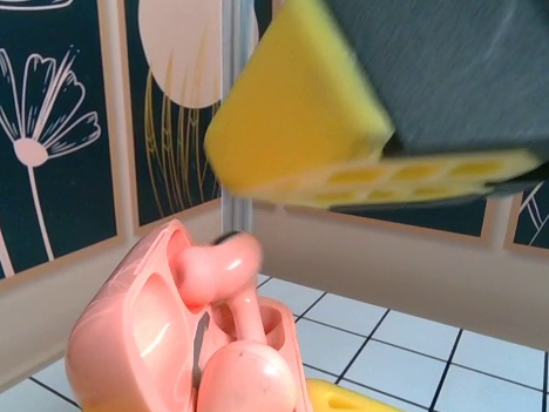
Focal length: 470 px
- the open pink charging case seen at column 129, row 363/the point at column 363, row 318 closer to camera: open pink charging case seen at column 129, row 363
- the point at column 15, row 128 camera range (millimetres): 486
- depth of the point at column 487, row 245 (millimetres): 682
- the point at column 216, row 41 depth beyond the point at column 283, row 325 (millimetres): 679
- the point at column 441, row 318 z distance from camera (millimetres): 730
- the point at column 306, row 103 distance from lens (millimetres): 86
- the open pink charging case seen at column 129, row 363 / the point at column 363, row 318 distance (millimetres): 634
